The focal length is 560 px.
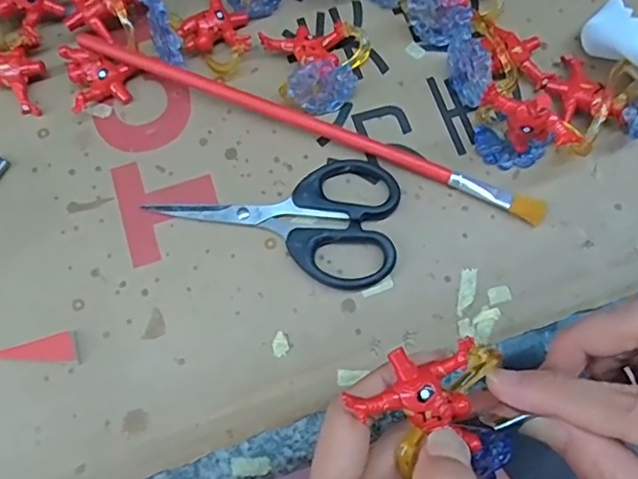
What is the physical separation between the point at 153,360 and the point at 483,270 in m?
0.167

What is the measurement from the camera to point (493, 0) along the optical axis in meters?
0.317

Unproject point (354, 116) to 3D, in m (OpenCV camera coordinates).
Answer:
(0.019, -0.067, 0.307)

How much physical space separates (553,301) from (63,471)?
24.4cm

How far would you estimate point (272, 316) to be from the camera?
0.901 feet

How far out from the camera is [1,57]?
1.000 ft

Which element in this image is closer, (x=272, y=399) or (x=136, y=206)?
(x=272, y=399)

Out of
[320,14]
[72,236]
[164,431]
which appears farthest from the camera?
[320,14]

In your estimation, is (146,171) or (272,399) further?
(146,171)

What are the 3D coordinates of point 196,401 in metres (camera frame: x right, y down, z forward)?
(-0.057, 0.076, 0.263)

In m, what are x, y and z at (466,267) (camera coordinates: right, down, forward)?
(0.074, 0.014, 0.279)

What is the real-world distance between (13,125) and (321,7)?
0.606ft

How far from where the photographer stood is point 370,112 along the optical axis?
0.308 meters

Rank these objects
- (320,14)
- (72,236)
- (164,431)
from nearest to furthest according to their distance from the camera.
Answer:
(164,431) → (72,236) → (320,14)

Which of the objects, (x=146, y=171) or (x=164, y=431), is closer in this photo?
(x=164, y=431)

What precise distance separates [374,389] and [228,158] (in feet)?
0.503

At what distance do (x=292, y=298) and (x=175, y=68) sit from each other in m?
0.138

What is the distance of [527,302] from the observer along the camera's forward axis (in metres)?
0.275

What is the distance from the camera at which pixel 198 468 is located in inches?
10.32

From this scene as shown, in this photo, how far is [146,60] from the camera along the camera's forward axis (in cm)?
30.4

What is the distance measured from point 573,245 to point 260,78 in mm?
190

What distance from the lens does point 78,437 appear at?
0.260 metres

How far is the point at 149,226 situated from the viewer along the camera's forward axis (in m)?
0.289
